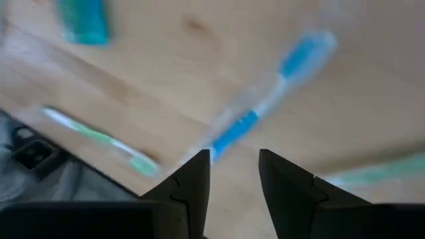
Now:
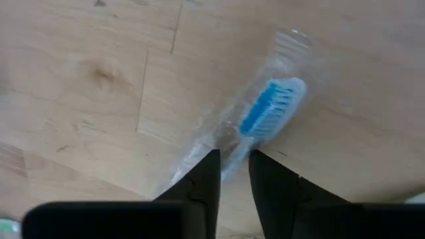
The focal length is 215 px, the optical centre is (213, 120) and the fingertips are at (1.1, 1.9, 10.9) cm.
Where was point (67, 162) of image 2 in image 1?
[157, 95]
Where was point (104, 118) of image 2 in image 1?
[193, 62]
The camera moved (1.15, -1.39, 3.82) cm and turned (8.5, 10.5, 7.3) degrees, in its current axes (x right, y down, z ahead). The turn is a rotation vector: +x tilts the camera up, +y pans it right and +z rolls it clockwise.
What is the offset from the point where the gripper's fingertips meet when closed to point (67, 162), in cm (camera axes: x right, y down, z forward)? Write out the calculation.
Match in image 1: (157, 95)
Lens distortion: small
Corrected for the turn = (157, 95) rotated by (-8.5, -10.5, -7.3) degrees = (112, 137)
Parallax in x = 112 − 67 = 45 px
Pixels from centre = 112 − 213 = -101 px
Depth = (focal length × move right − pixels from centre × move ahead) / parallax = (215 × 1.15 − (-101) × 3.82) / 45 = (247.25 − (-385.82)) / 45 = 633.07 / 45 = 14.1 cm
Right of the camera = (x − centre x) × depth / focal length = (67 − 213) × 14.1 / 215 = -9.6 cm
Down from the camera = (y − centre y) × depth / focal length = (162 − 120) × 14.1 / 215 = 2.8 cm
Offset = (right, down, depth) − fingertips = (-9.6, 2.8, 14.1) − (1.1, 1.9, 10.9) = (-10.7, 0.9, 3.2) cm
Would the fingertips close on that exact spot? no
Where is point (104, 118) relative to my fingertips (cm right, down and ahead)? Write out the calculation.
Match in image 1: (193, 62)
Lens distortion: small
Corrected for the turn = (193, 62) rotated by (-8.5, -10.5, -7.3) degrees = (148, 99)
Parallax in x = 148 − 104 = 44 px
Pixels from centre = 148 − 213 = -65 px
Depth = (focal length × move right − pixels from centre × move ahead) / parallax = (215 × 1.15 − (-65) × 3.82) / 44 = (247.25 − (-248.3)) / 44 = 495.55 / 44 = 11.3 cm
Right of the camera = (x − centre x) × depth / focal length = (104 − 213) × 11.3 / 215 = -5.7 cm
Down from the camera = (y − centre y) × depth / focal length = (118 − 120) × 11.3 / 215 = -0.1 cm
Offset = (right, down, depth) − fingertips = (-5.7, -0.1, 11.3) − (1.1, 1.9, 10.9) = (-6.8, -2.0, 0.4) cm
Would the fingertips close on that exact spot? no
